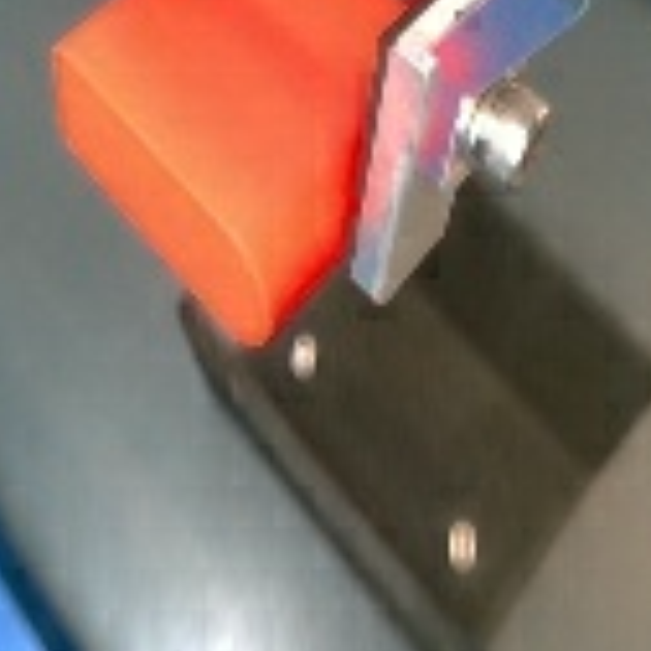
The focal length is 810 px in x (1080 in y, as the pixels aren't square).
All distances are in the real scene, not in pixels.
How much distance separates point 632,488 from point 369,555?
0.115 metres

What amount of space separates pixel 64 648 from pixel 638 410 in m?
0.204

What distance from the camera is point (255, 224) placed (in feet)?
0.413

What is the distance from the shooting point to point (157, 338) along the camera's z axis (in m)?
0.323

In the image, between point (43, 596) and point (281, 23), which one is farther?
point (43, 596)

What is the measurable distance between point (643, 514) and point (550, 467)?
0.035m

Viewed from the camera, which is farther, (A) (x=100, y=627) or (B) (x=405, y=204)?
(A) (x=100, y=627)

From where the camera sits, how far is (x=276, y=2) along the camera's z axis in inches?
5.80

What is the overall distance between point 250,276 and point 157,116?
2.7cm

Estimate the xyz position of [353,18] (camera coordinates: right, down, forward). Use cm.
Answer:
(0.5, -4.2, 14.8)

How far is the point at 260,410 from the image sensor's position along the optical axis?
254 mm

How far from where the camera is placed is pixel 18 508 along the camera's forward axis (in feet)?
1.003

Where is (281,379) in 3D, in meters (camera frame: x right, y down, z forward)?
(-0.017, 0.015, 0.310)

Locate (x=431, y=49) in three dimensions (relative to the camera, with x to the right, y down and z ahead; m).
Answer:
(0.014, -0.027, 0.108)

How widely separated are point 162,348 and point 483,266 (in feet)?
0.411

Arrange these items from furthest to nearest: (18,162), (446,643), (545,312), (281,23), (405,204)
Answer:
(18,162) → (545,312) → (446,643) → (281,23) → (405,204)

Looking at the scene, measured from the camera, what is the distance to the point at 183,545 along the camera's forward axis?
0.992ft

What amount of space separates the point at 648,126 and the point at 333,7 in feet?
0.765

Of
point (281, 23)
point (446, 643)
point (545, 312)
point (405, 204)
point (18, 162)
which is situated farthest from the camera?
point (18, 162)

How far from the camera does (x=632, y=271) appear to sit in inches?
12.89

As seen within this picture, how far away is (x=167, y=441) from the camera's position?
31.2 centimetres

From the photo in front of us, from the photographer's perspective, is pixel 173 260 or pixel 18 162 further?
pixel 18 162

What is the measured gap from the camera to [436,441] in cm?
30.5
